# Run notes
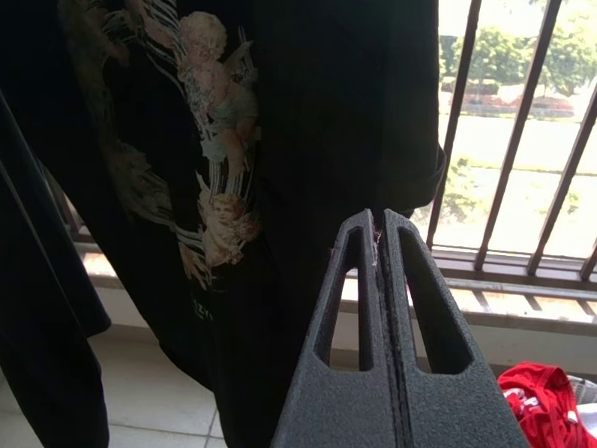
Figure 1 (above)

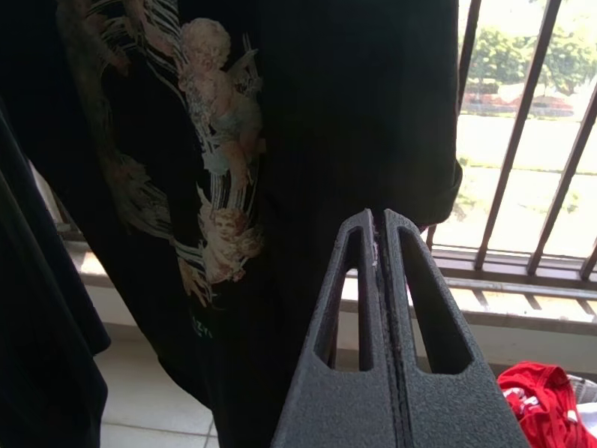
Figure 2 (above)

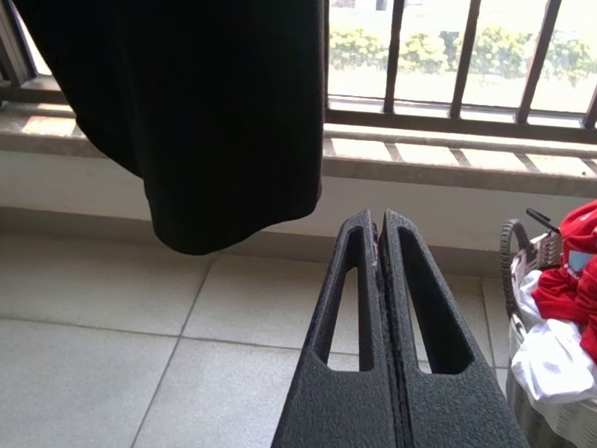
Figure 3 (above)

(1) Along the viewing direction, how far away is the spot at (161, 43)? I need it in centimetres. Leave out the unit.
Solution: 30.5
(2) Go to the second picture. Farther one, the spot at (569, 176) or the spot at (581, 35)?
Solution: spot at (569, 176)
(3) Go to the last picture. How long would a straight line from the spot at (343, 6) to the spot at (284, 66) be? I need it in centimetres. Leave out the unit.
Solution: 62.3
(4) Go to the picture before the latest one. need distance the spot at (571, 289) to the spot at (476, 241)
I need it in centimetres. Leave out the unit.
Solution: 25.0
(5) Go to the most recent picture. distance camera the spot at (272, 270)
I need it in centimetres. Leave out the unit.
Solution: 106.6
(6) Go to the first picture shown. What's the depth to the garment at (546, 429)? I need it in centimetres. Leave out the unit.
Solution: 71.1
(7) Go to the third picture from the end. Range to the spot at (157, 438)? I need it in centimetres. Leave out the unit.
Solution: 117.2
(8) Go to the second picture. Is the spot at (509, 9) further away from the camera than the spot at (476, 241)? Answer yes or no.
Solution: no
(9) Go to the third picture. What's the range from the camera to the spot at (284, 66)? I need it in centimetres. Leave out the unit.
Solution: 32.1
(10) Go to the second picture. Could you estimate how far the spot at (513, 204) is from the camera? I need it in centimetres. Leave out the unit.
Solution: 105.0
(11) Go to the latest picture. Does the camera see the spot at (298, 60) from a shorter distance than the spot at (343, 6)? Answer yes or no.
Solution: yes
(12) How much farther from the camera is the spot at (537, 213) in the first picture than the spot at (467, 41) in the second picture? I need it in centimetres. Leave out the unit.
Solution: 22.2
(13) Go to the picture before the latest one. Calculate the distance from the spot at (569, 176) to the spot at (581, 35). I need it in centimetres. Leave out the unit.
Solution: 27.3
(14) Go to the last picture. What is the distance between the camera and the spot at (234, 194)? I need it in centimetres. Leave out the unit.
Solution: 37.1
